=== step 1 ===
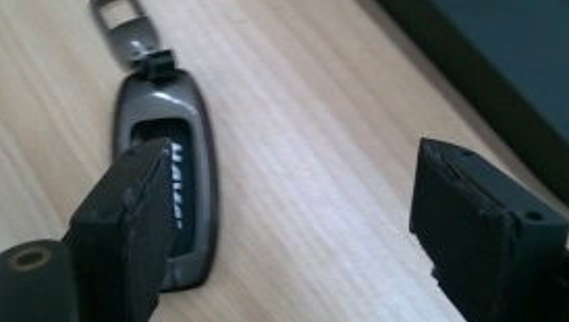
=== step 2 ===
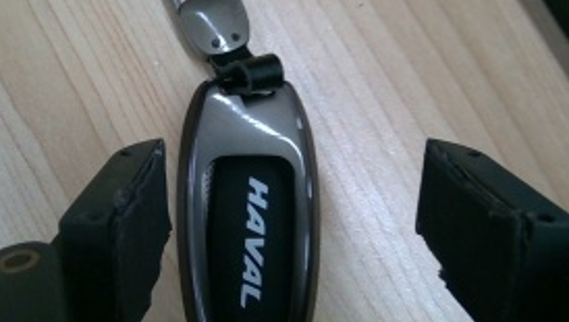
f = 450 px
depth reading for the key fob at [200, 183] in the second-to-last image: 17.4cm.
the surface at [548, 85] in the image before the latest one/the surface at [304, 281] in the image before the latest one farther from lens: The surface at [548, 85] in the image before the latest one.
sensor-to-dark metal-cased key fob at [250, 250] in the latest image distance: 12.8cm.
